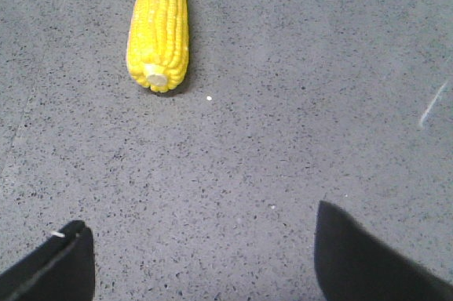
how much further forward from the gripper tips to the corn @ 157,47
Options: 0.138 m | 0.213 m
0.213 m
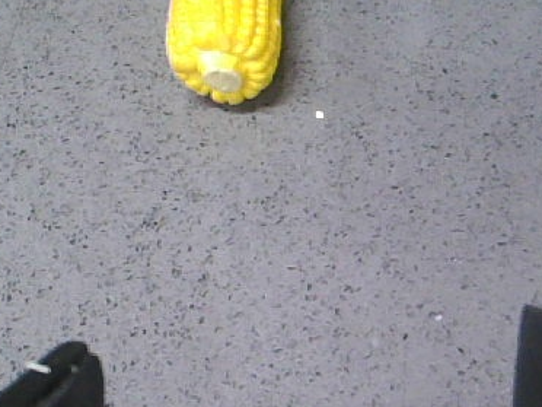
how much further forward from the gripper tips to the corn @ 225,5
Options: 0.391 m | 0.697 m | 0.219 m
0.219 m
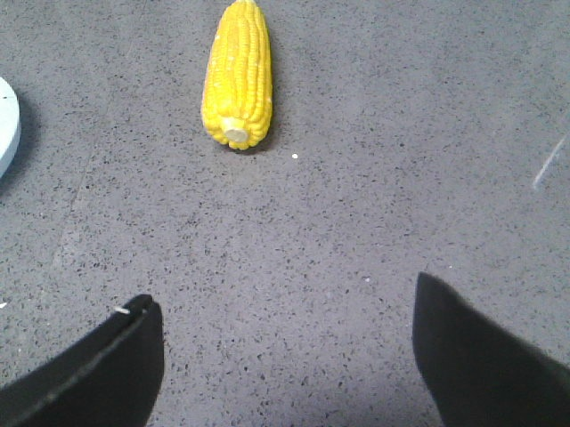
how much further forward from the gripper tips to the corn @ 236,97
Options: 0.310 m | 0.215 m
0.215 m
